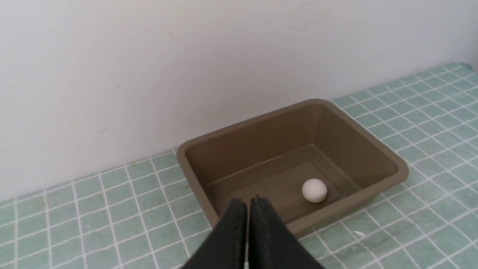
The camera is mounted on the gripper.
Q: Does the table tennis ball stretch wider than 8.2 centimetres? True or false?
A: false
